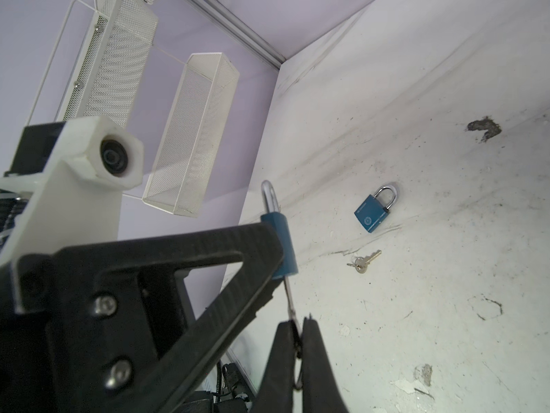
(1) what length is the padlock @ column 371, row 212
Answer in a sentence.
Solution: From one end to the other, the padlock @ column 371, row 212 is roughly 6.3 cm.
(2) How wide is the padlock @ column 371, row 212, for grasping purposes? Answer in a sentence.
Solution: Measured across, the padlock @ column 371, row 212 comes to 3.6 cm.
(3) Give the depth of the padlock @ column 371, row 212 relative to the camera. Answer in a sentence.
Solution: Looking through the camera, the padlock @ column 371, row 212 is about 31.0 cm away.
